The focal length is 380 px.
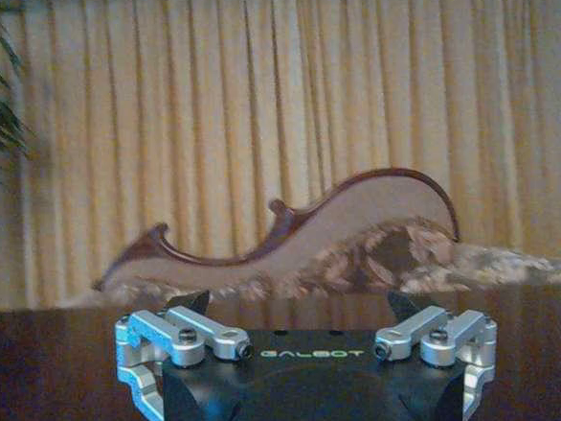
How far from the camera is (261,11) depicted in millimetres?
2247

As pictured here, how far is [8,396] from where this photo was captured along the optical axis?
0.303 meters

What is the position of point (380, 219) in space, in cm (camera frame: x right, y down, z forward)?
(43.3, 3.7, 162.1)

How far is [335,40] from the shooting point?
224.6 centimetres

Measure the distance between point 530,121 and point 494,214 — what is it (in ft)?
1.917

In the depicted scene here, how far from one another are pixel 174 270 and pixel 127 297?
26.9 centimetres

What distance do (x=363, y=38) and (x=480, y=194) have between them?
115.9cm

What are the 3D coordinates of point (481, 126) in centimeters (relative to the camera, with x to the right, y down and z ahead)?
(118.4, -49.8, 219.2)

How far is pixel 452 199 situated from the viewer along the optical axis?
2198 millimetres

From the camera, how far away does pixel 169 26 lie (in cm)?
229.4

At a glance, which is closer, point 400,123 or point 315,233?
point 315,233

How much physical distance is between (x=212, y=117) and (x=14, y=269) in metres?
1.585

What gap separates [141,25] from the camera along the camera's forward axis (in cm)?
230.6

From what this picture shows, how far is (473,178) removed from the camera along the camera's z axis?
2.199 metres

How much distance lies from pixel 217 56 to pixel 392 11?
3.550ft

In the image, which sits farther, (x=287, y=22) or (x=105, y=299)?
(x=287, y=22)

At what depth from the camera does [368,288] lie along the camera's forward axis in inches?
53.60

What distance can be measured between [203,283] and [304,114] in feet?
3.780

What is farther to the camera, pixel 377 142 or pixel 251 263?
pixel 377 142

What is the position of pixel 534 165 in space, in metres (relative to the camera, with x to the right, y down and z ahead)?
(1.497, -0.265, 2.182)

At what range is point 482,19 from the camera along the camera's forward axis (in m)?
2.192
